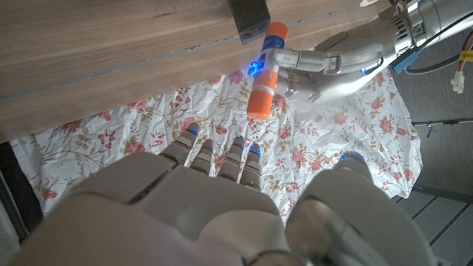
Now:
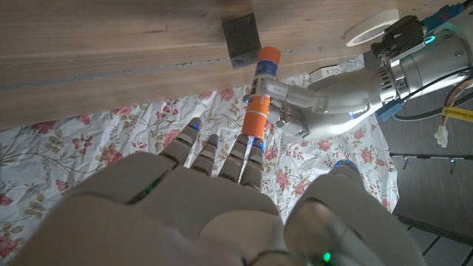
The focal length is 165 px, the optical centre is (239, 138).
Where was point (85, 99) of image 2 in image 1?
[105, 94]
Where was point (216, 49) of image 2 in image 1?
[223, 27]
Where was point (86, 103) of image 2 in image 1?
[107, 98]
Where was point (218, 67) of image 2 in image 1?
[226, 47]
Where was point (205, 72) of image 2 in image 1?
[213, 54]
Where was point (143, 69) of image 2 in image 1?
[155, 58]
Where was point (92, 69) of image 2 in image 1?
[109, 62]
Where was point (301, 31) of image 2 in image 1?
out of view
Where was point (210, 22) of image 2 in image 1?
out of view
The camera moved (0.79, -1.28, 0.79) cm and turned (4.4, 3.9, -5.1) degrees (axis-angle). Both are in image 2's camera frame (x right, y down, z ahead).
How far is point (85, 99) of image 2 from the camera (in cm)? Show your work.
Same point in image 1: (105, 94)
Lens distortion: small
Corrected for the turn = (105, 94) rotated by (-4.4, -3.9, 5.1) degrees = (93, 93)
Disparity in x = 93 - 85 = 8 px, too small to triangulate
Depth: about 32.3 cm
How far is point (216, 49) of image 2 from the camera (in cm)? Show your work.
Same point in image 1: (223, 27)
Lens distortion: small, but non-square pixels can throw off triangulation
Depth: about 28.1 cm
